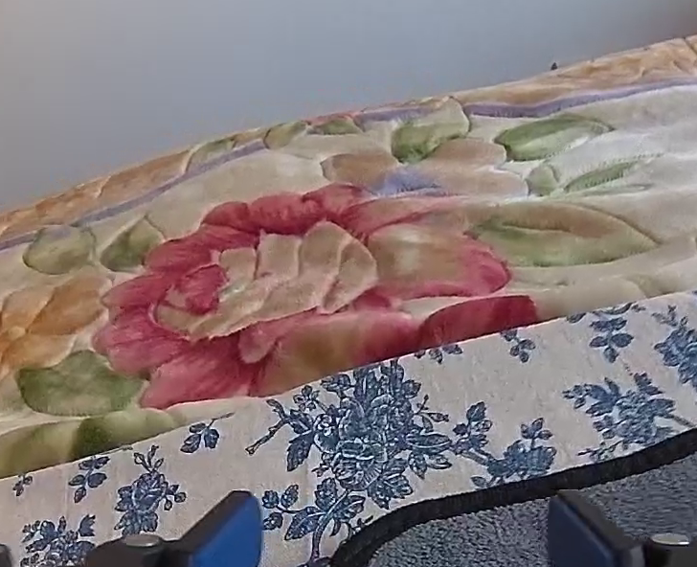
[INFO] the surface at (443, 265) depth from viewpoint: 41.8 cm
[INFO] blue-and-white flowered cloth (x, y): (403, 416)
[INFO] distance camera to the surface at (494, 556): 19.0 cm
